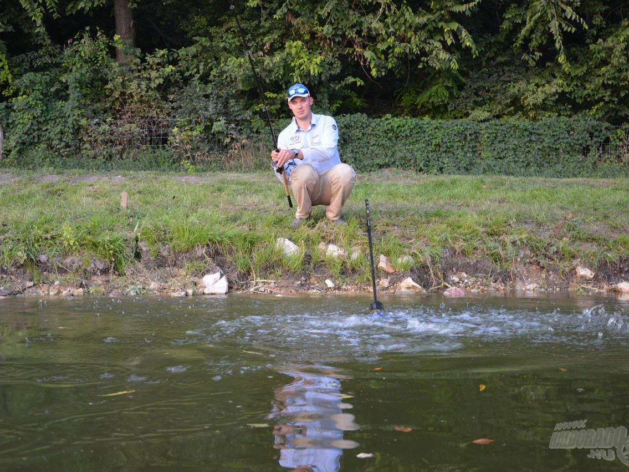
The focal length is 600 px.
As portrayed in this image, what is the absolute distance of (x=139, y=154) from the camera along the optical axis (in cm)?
1298

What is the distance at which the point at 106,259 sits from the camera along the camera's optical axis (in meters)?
5.87

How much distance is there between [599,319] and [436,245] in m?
2.22

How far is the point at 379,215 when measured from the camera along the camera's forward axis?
697cm

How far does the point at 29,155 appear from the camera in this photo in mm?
12604

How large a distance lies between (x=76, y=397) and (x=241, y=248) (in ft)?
11.8

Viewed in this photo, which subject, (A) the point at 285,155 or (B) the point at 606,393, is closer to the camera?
(B) the point at 606,393

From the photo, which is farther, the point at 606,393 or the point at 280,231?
the point at 280,231

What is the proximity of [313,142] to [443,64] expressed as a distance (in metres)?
9.23

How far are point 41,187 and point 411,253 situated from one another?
5.27 metres

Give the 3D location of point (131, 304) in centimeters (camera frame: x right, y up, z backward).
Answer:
(-151, -56, -496)

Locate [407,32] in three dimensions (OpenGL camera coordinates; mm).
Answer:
(2183, 4769, -14071)

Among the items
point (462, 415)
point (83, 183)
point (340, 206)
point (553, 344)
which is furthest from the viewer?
point (83, 183)

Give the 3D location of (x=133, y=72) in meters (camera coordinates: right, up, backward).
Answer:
(-4.14, 3.72, -13.74)

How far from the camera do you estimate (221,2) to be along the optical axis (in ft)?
51.2

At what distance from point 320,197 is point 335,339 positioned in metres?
2.97

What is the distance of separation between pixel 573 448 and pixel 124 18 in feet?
48.5

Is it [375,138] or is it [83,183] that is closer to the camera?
[83,183]

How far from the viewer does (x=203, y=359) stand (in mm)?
3131

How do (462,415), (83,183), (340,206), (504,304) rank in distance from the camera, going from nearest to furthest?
(462,415), (504,304), (340,206), (83,183)

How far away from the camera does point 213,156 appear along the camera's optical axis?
13.3m

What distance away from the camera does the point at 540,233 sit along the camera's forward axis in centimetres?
643

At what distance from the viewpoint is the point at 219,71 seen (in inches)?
543
